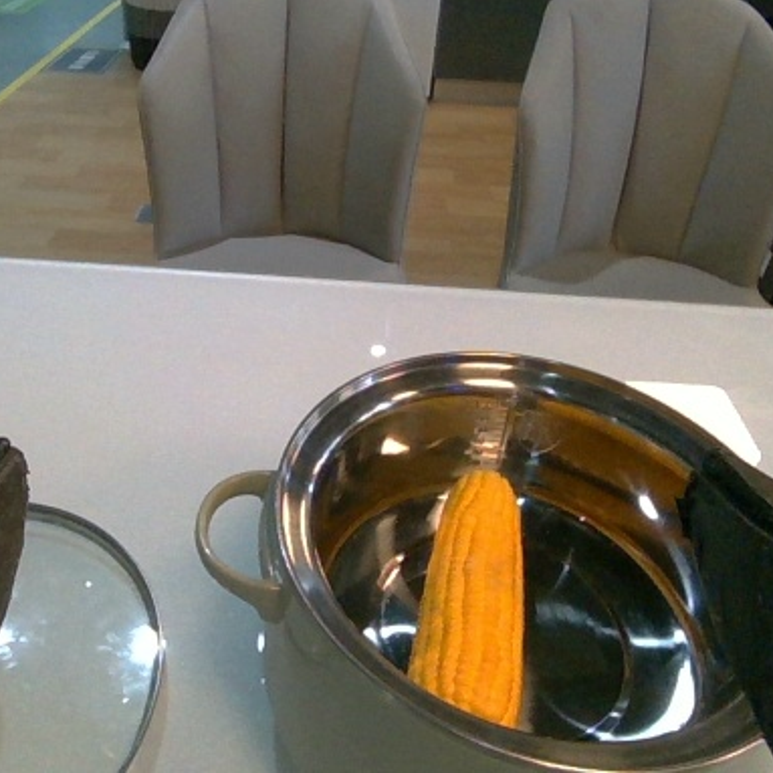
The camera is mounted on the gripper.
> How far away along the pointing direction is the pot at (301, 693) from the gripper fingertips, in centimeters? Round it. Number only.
14
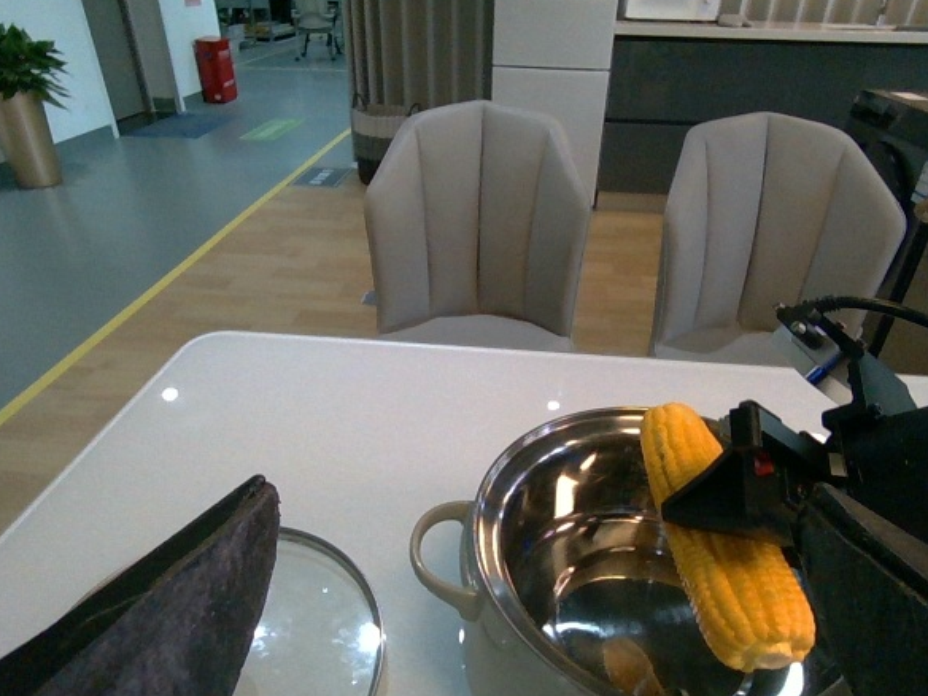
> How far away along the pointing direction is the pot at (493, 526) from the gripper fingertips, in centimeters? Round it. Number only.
20
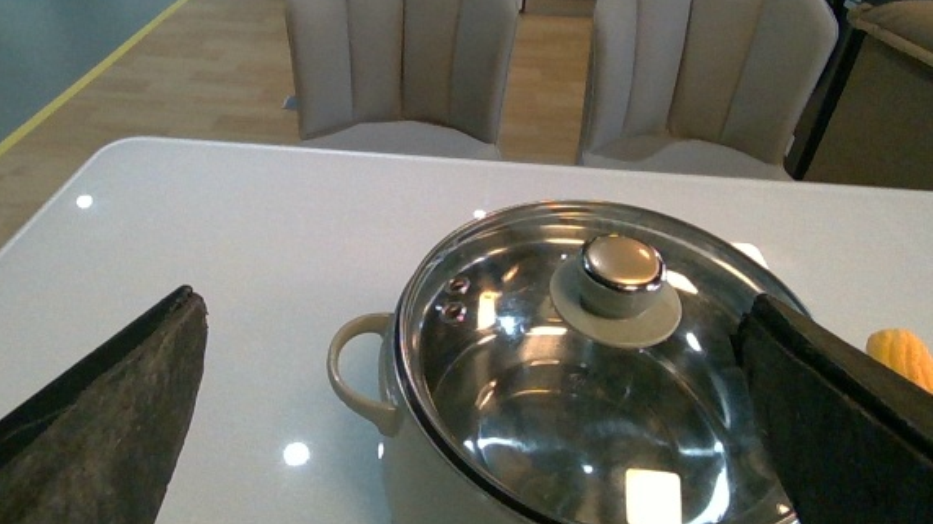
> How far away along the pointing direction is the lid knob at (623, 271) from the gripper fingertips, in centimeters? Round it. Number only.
18
